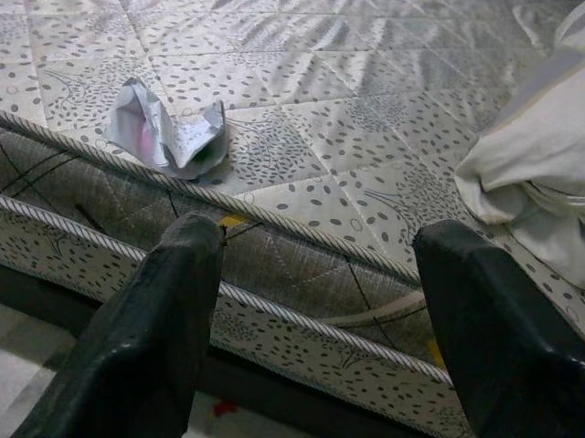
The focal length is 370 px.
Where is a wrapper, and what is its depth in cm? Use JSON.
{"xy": [164, 137], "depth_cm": 26.4}
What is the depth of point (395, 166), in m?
0.334
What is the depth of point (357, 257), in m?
0.264
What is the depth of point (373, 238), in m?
0.277
